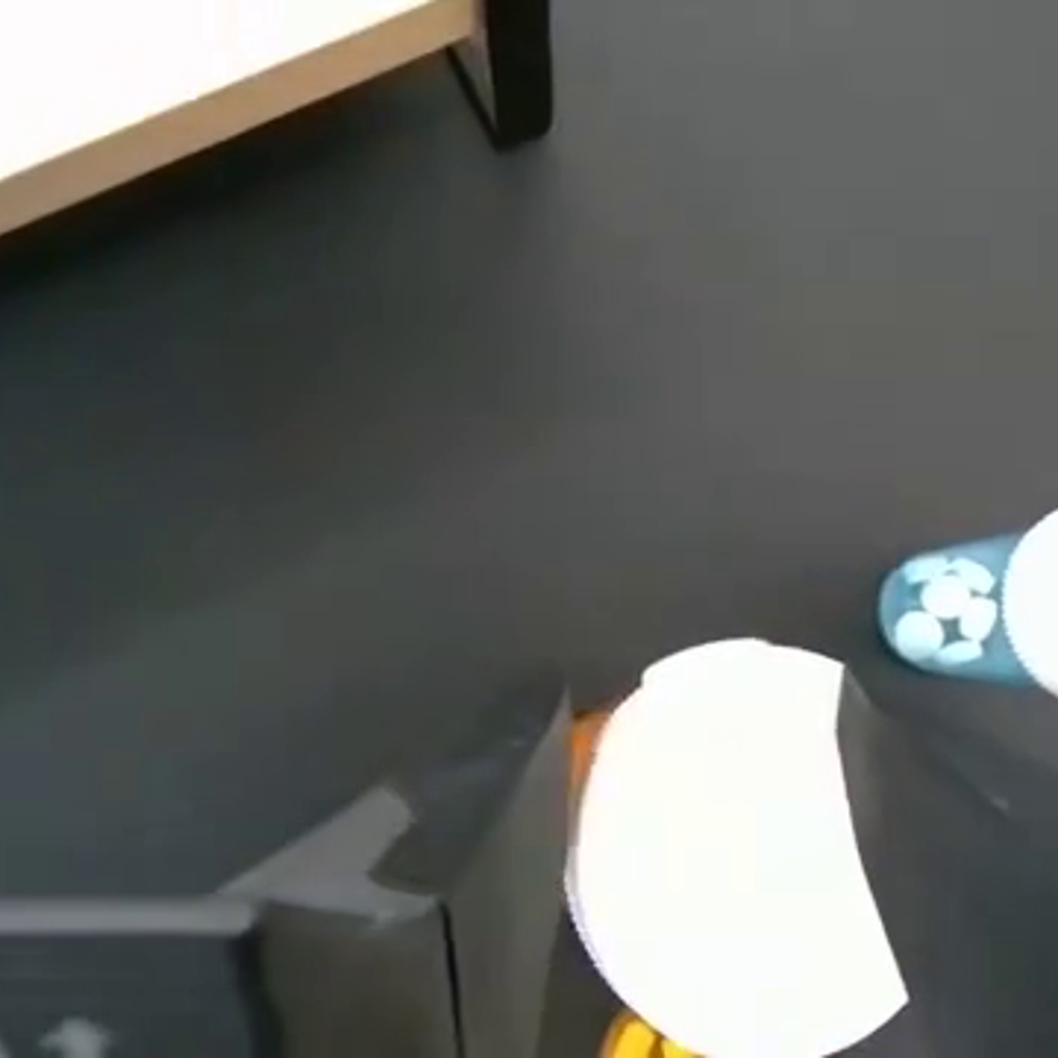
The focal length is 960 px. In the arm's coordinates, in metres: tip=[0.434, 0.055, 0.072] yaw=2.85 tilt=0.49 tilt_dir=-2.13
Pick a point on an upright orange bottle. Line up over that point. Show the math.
Upright orange bottle: at (730, 856)
Going straight down, the gripper lands at: (675, 696)
Gap right in the image ≈ 0.008 m
Gap up in the image ≈ -0.022 m
Image right, in the arm's axes = (cos(yaw), sin(yaw)) = (cos(2.85), sin(2.85)) = (-0.958, 0.287)
Image up, in the arm's axes = (-sin(yaw), cos(yaw)) = (-0.287, -0.958)
Move = gap right * image right + gap up * image up = 0.008 * (-0.958, 0.287) + (-0.022) * (-0.287, -0.958) = (-0.001, 0.023) m
Target = tip + move = (0.434, 0.055) + (-0.001, 0.023) = (0.433, 0.078) m
Length of the move = sqrt((-0.001)^2 + 0.023^2) = 0.023 m
Lined up before moving (within 0.02 m)? 0.023 >= 0.02, so no
